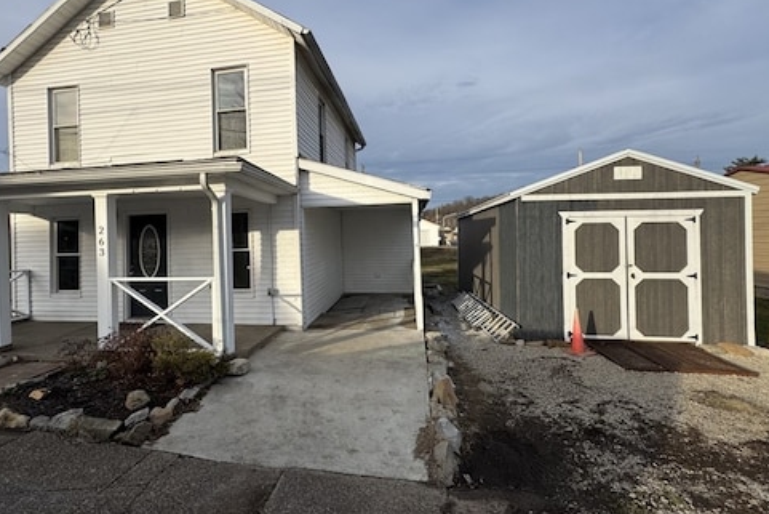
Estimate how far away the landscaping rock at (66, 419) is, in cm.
427.0
